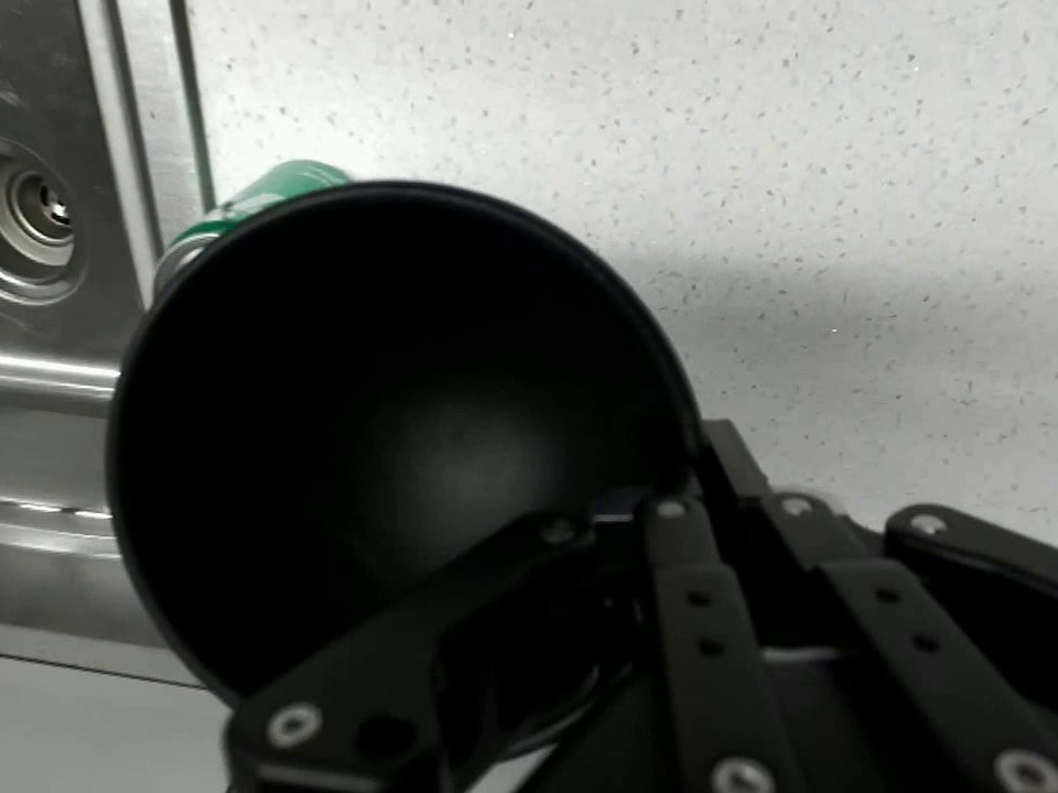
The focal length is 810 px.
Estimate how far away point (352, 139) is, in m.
0.352
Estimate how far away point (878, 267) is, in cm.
34.5
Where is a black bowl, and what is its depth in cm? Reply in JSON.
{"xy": [405, 381], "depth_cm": 21.1}
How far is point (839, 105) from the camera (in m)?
0.318
